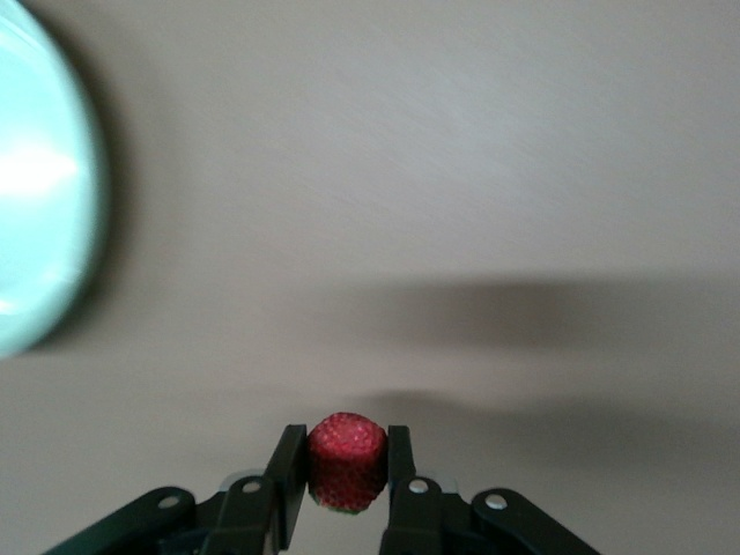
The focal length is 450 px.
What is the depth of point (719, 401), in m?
0.173
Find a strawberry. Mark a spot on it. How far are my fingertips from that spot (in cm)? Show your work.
Where the fingertips would meet: at (345, 452), depth ≈ 16.4 cm
Strawberry: at (345, 459), depth ≈ 13.4 cm
Ahead = object depth - fingertip depth = 13.4 - 16.4 = -3.0 cm
Right of the fingertips ≈ 0.2 cm
Down from the fingertips ≈ -0.9 cm
Total distance = sqrt(ahead^2 + right^2 + down^2) = sqrt((-3.0)^2 + 0.2^2 + (-0.9)^2) = 3.1 cm
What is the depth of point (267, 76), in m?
0.200
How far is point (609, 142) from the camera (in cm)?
17.0
